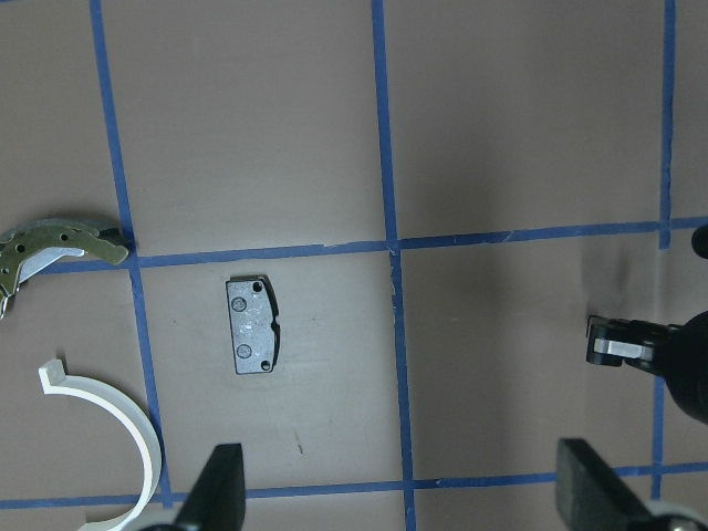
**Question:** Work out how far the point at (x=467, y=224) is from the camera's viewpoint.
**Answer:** That's 45.8 centimeters.

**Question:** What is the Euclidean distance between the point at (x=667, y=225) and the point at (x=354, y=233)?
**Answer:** Around 27.8 centimeters, point to point.

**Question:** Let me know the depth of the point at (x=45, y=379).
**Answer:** Roughly 46.1 centimeters from the viewpoint.

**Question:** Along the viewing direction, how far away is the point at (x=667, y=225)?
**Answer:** Roughly 45.5 centimeters.

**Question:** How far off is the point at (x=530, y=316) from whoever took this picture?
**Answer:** It's 47.2 centimeters away.

